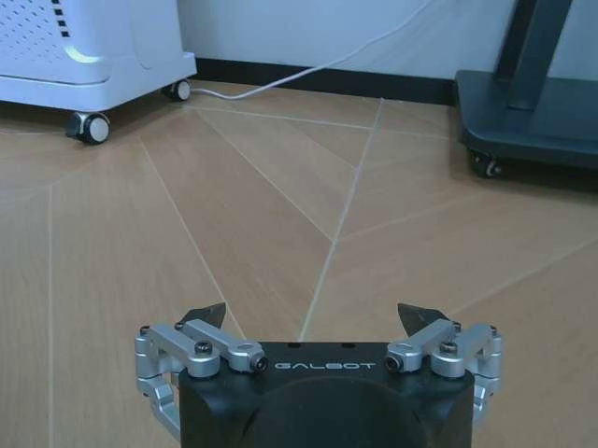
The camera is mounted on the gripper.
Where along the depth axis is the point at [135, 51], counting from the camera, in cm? The camera is 63.7 cm from the point at [135, 51].
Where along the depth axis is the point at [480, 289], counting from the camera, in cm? The camera is 35.8 cm from the point at [480, 289].
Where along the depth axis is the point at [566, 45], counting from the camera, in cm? The camera is 74.3 cm from the point at [566, 45].
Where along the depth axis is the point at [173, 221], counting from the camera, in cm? The camera is 44.4 cm from the point at [173, 221].
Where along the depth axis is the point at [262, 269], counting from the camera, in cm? The camera is 37.7 cm from the point at [262, 269].
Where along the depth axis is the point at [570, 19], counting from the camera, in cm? The camera is 72.2 cm from the point at [570, 19].
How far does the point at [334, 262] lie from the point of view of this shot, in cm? Roughly 38.8 cm from the viewpoint.
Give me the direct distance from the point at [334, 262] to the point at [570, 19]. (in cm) approx 75.4 cm
